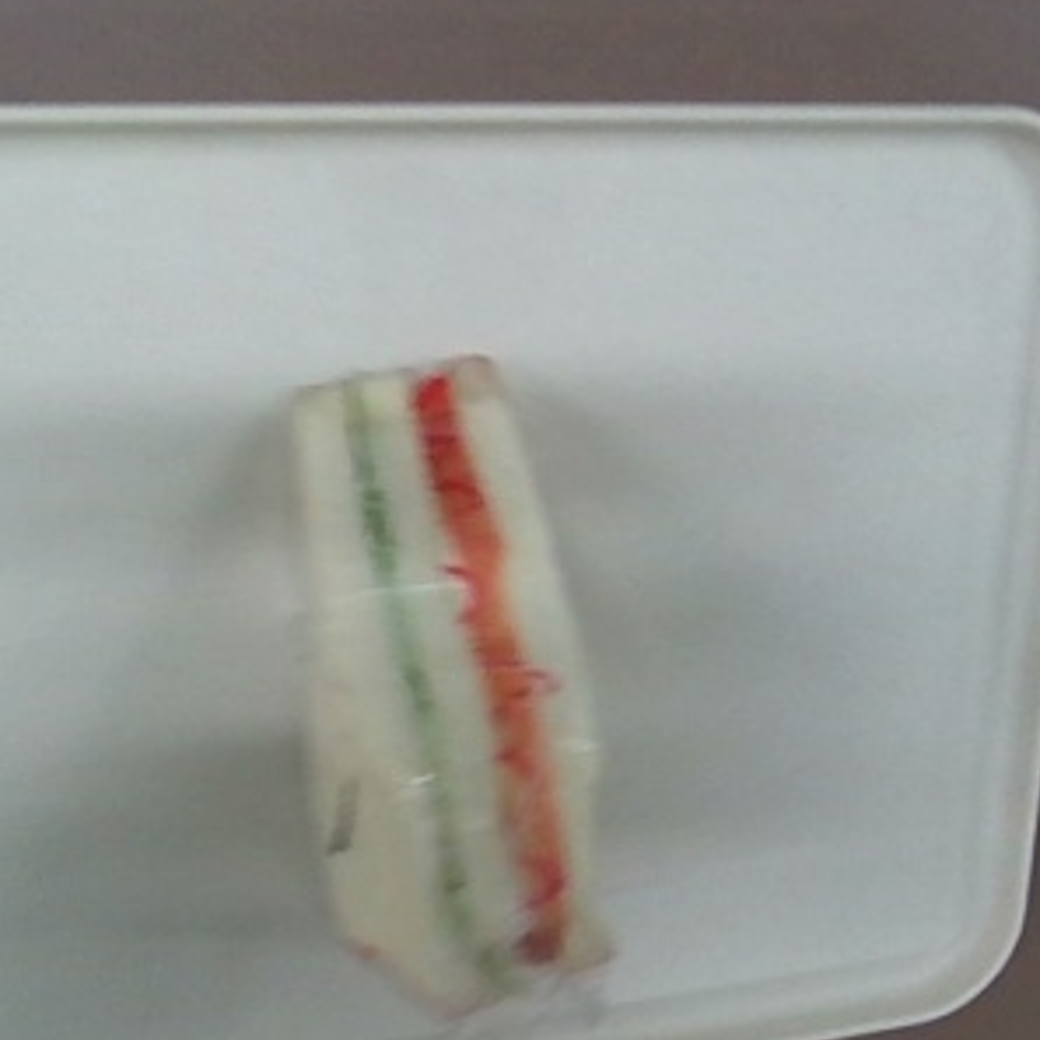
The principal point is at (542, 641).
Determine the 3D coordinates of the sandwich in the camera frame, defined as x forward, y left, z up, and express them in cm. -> 29.3, 2.1, -1.1
